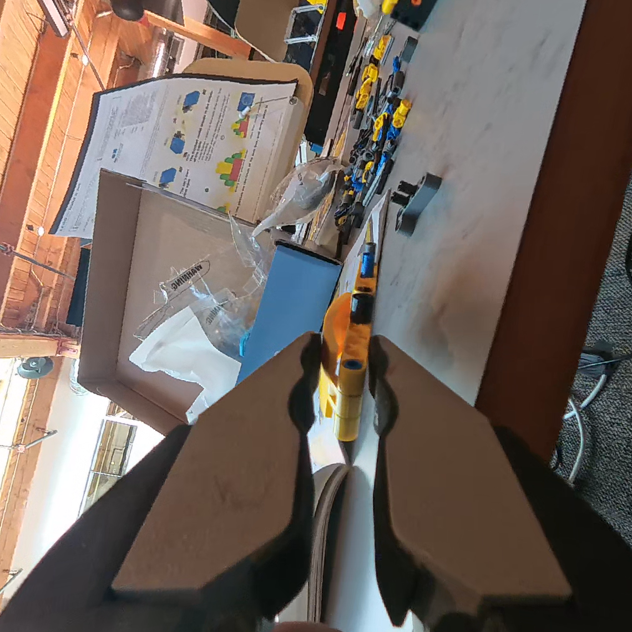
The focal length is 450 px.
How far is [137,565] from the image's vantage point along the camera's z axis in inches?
2.53

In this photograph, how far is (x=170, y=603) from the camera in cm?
5.9

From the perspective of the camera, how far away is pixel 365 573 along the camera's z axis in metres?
0.16

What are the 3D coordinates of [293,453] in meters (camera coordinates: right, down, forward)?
(-0.004, 0.028, 0.085)

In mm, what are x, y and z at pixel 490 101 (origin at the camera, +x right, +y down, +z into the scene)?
(71, -83, 189)

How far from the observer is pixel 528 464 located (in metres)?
0.08

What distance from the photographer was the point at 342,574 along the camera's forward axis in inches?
7.13

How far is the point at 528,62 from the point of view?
6.57 inches

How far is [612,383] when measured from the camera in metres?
0.86

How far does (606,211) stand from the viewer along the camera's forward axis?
0.14 m

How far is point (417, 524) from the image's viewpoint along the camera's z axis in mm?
68
